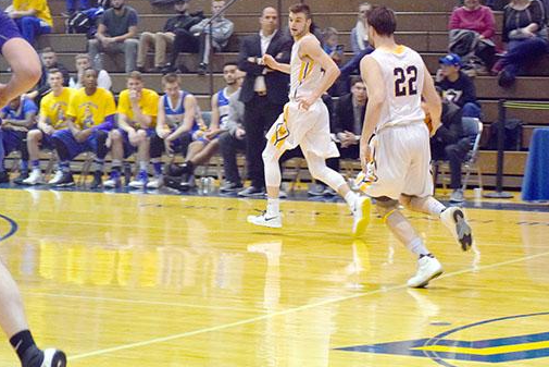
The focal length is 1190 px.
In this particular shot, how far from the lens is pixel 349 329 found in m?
6.43

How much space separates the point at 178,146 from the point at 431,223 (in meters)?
4.49

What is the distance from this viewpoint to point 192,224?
11451 mm

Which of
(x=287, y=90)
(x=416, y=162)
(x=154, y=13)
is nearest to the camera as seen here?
(x=416, y=162)

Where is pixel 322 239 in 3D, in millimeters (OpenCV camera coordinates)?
(422, 489, 10476)

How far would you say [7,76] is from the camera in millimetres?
19894

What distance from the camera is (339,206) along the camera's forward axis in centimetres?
1308

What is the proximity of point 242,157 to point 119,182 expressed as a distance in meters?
1.65

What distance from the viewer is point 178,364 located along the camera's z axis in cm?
554

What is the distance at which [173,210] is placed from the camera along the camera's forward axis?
12716 millimetres

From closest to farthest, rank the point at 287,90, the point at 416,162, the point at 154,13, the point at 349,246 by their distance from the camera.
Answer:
1. the point at 416,162
2. the point at 349,246
3. the point at 287,90
4. the point at 154,13

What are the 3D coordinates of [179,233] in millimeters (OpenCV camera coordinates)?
(-853, 451, 10766)

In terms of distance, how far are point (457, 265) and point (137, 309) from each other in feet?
9.46

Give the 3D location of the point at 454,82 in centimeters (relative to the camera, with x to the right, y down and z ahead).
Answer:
(213, -119, 1398)

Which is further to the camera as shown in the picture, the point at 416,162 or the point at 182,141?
the point at 182,141

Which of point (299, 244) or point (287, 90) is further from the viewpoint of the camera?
point (287, 90)

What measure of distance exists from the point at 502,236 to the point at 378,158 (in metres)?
2.91

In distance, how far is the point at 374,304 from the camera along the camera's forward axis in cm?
721

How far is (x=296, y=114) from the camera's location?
10609 millimetres

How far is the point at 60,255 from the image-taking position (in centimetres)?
937

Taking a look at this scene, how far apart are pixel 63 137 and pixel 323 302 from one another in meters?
8.83

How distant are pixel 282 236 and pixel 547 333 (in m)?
4.50

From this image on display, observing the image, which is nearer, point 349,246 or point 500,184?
point 349,246
